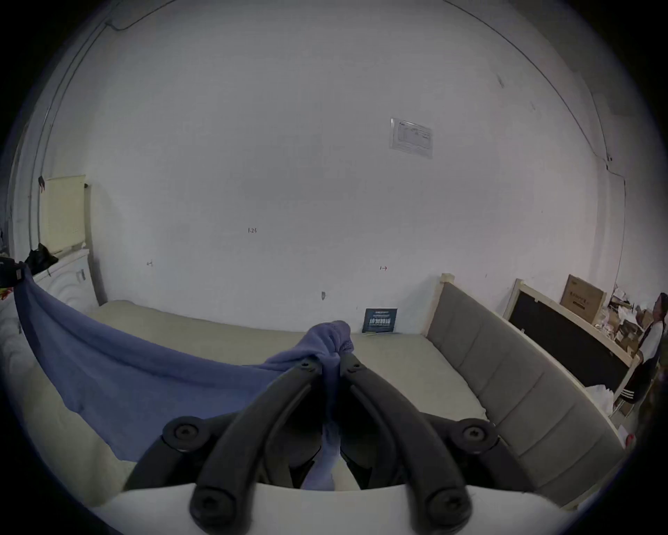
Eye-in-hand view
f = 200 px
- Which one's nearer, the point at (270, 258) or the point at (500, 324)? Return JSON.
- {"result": "point at (500, 324)"}
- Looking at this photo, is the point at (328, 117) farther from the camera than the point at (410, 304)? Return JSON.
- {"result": false}
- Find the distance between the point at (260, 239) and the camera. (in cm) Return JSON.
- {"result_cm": 81}
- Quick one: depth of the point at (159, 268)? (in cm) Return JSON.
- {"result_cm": 78}
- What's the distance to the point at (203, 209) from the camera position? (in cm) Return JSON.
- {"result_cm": 74}
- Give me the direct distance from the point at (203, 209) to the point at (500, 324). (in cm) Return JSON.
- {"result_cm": 128}
